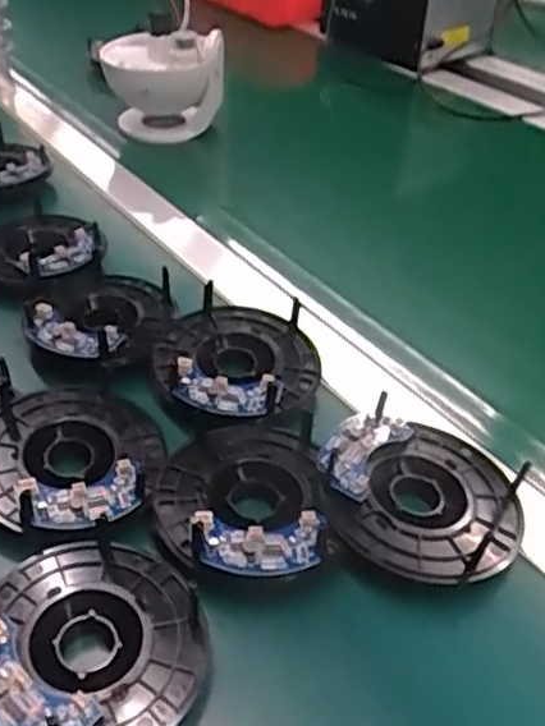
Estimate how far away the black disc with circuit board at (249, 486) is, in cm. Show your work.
Edge pixels: (151, 501), (321, 501)
Real size ≈ 8.5 cm
Size in pixels = 321 - 151 = 170 px
Focal length ≈ 780 px
Distance from the camera = focal length * real size / size in pixels = 780 * 8.5 / 170 = 39.0 cm
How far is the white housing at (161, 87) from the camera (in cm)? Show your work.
Edge pixels: (99, 60), (224, 60)
Real size ≈ 13.1 cm
Size in pixels = 224 - 99 = 125 px
Distance from the camera = focal length * real size / size in pixels = 780 * 13.1 / 125 = 81.7 cm
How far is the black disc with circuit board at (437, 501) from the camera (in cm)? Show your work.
Edge pixels: (319, 451), (521, 548)
Real size ≈ 11.3 cm
Size in pixels = sqrt((521 - 319)^2 + (548 - 451)^2) = 224 px
Distance from the camera = focal length * real size / size in pixels = 780 * 11.3 / 224 = 39.3 cm
